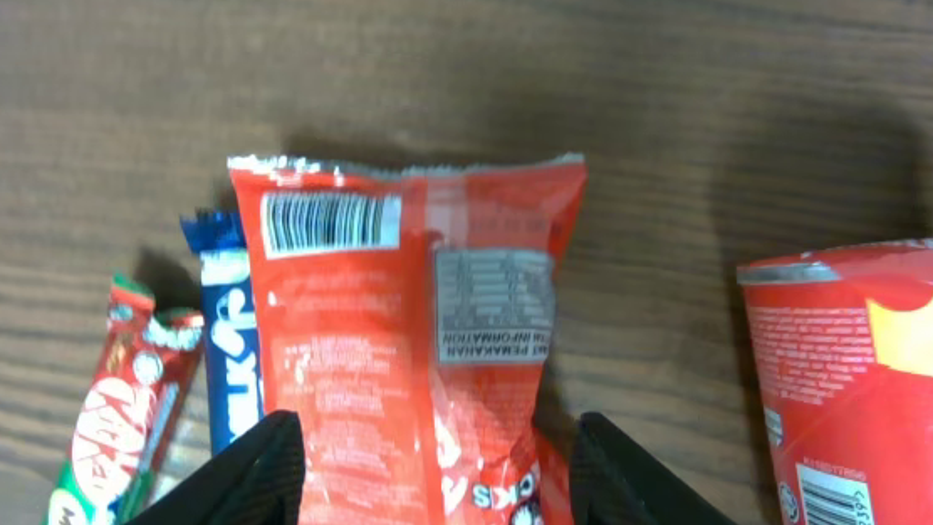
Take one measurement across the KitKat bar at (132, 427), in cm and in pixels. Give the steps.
Real size ≈ 3.0 cm
Opposite edges: (81, 412), (167, 438)
Apparent size = √((167 − 81)² + (438 − 412)²) = 90 px
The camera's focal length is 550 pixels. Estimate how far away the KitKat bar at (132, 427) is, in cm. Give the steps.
Depth = focal length × real size / apparent size = 550 × 3.0 / 90 = 18.3 cm
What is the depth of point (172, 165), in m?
0.209
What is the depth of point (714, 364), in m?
0.186
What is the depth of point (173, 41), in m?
0.212
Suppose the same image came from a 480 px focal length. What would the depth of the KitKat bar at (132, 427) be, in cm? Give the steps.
Depth = focal length × real size / apparent size = 480 × 3.0 / 90 = 16.0 cm
